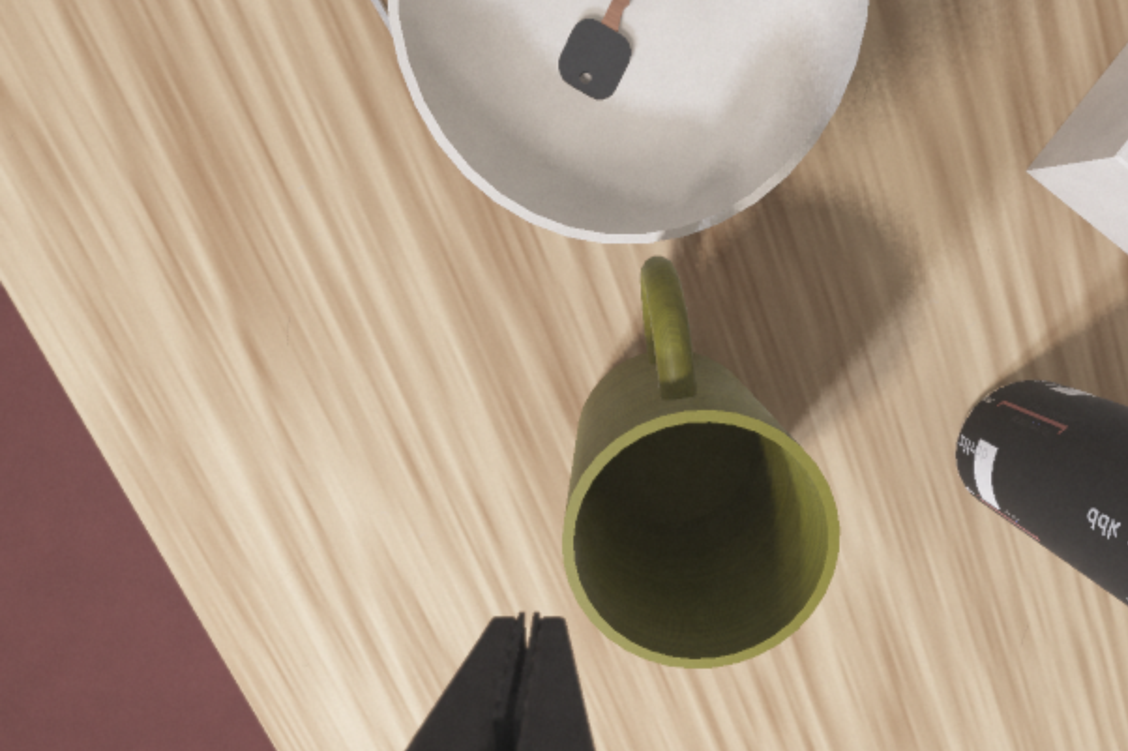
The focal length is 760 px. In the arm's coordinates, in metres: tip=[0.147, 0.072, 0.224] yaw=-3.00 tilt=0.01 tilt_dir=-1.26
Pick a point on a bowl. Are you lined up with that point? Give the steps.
Bowl: at (666, 120)
Spot straight below the gripper: (576, 402)
Gap right in the image ≈ 0.031 m
Gap up in the image ≈ 0.102 m
Image right, in the arm's axes = (cos(yaw), sin(yaw)) = (cos(-3.00), sin(-3.00)) = (-0.990, -0.141)
Image up, in the arm's axes = (-sin(yaw), cos(yaw)) = (0.141, -0.990)
Move = gap right × image right + gap up × image up = 0.031 × (-0.990, -0.141) + 0.102 × (0.141, -0.990) = (-0.016, -0.105) m
Target = tip + move = (0.147, 0.072) + (-0.016, -0.105) = (0.131, -0.033) m
Length of the move = √((-0.016)² + (-0.105)²) = 0.106 m
Lined up (within 0.02 m)? 0.106 ≥ 0.02, so no
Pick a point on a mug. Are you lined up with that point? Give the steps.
Mug: at (692, 504)
Spot straight below the gripper: (576, 402)
Gap right in the image ≈ 0.046 m
Gap up in the image ≈ -0.041 m
Image right, in the arm's axes = (cos(yaw), sin(yaw)) = (cos(-3.00), sin(-3.00)) = (-0.990, -0.141)
Image up, in the arm's axes = (-sin(yaw), cos(yaw)) = (0.141, -0.990)
Move = gap right × image right + gap up × image up = 0.046 × (-0.990, -0.141) + (-0.041) × (0.141, -0.990) = (-0.051, 0.034) m
Target = tip + move = (0.147, 0.072) + (-0.051, 0.034) = (0.096, 0.106) m
Length of the move = √((-0.051)² + 0.034²) = 0.061 m
Lined up (within 0.02 m)? 0.061 ≥ 0.02, so no
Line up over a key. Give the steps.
Key: at (598, 51)
Spot straight below the gripper: (576, 402)
Gap right in the image ≈ 0.007 m
Gap up in the image ≈ 0.122 m
Image right, in the arm's axes = (cos(yaw), sin(yaw)) = (cos(-3.00), sin(-3.00)) = (-0.990, -0.141)
Image up, in the arm's axes = (-sin(yaw), cos(yaw)) = (0.141, -0.990)
Move = gap right × image right + gap up × image up = 0.007 × (-0.990, -0.141) + 0.122 × (0.141, -0.990) = (0.010, -0.122) m
Target = tip + move = (0.147, 0.072) + (0.010, -0.122) = (0.157, -0.050) m
Length of the move = √(0.010² + (-0.122)²) = 0.122 m
Lined up to begin with (within 0.02 m)? 0.122 ≥ 0.02, so no
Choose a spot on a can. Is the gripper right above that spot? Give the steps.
Can: at (1095, 491)
Spot straight below the gripper: (576, 402)
Gap right in the image ≈ 0.149 m
Gap up in the image ≈ -0.006 m
Image right, in the arm's axes = (cos(yaw), sin(yaw)) = (cos(-3.00), sin(-3.00)) = (-0.990, -0.141)
Image up, in the arm's axes = (-sin(yaw), cos(yaw)) = (0.141, -0.990)
Move = gap right × image right + gap up × image up = 0.149 × (-0.990, -0.141) + (-0.006) × (0.141, -0.990) = (-0.148, -0.015) m
Target = tip + move = (0.147, 0.072) + (-0.148, -0.015) = (-0.001, 0.057) m
Length of the move = √((-0.148)² + (-0.015)²) = 0.149 m
Lined up (within 0.02 m)? 0.149 ≥ 0.02, so no
